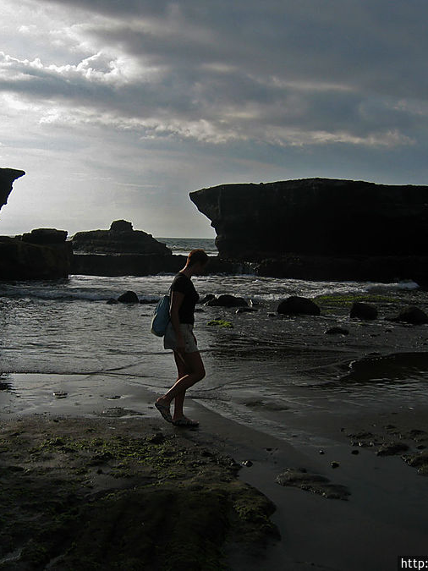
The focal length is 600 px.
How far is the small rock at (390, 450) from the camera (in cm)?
566.4
